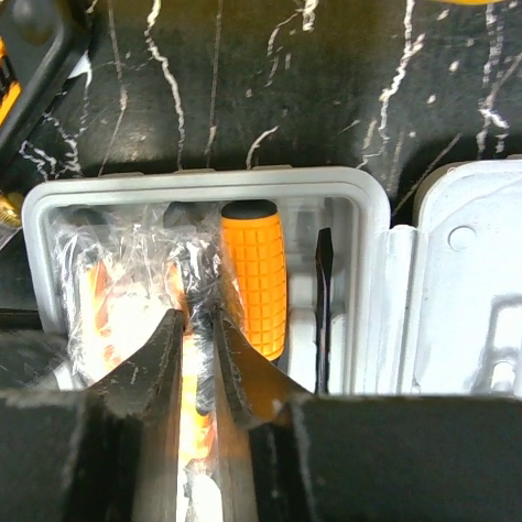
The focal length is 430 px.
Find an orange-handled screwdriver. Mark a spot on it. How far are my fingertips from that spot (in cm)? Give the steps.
Where the fingertips would meet: at (199, 325), depth ≈ 14.9 cm
Orange-handled screwdriver: at (253, 275), depth ≈ 13.9 cm
Forward = object depth − fingertip depth = 13.9 − 14.9 = -1.0 cm
Right of the fingertips ≈ 1.8 cm
Down from the fingertips ≈ -1.7 cm
Straight-line distance = √(forward² + right² + down²) = √((-1.0)² + 1.8² + (-1.7)²) = 2.7 cm
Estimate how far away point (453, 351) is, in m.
0.151
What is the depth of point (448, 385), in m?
0.154
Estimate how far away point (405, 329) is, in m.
0.148
